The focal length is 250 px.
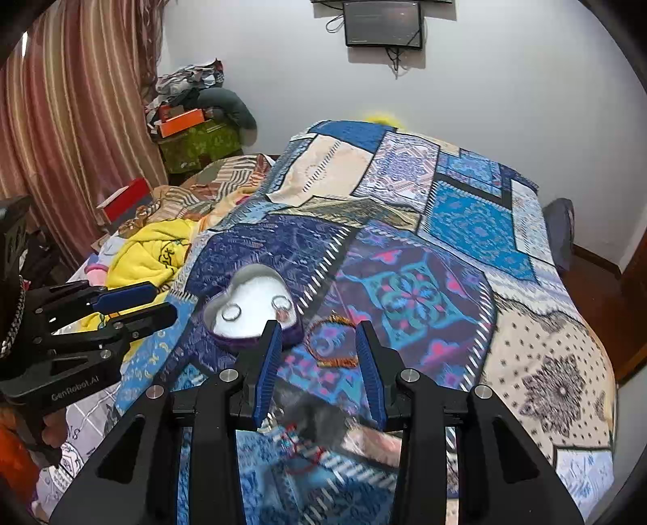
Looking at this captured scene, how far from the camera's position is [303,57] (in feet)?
3.485

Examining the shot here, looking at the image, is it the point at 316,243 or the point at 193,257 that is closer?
the point at 316,243

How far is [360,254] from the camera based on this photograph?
0.982 ft

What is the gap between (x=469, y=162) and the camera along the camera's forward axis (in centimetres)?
56.1

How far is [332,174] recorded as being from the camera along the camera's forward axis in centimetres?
58.4

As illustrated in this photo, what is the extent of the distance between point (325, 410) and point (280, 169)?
0.541m

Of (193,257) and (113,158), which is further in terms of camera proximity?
(113,158)

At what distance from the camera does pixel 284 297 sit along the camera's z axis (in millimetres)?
252

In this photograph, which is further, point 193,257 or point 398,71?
point 398,71

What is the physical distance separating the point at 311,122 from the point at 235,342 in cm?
150.3

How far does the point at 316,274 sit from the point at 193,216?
63.1cm

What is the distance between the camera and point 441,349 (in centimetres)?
22.1

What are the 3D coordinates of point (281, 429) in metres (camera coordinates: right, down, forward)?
(-0.029, 0.141, 0.182)

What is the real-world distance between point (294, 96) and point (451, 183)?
48.06 inches

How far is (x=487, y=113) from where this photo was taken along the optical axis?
873 millimetres

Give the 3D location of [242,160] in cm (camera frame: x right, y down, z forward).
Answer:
(-32.8, -47.9, 101.5)

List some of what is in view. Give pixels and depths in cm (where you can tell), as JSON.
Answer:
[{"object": "bracelet", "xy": [330, 343]}, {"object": "heart box", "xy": [253, 310], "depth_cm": 24.7}]

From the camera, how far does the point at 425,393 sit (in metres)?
0.067
